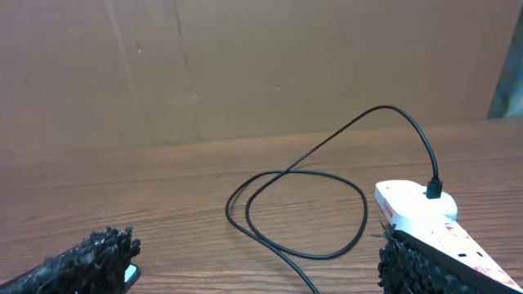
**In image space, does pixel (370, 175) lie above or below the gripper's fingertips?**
above

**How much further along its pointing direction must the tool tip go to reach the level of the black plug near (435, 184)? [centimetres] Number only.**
16.8

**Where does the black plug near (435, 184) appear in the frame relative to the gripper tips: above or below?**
above

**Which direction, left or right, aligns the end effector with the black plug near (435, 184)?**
right

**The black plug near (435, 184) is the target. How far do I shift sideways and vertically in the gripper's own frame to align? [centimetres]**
18.7 right and 8.4 down

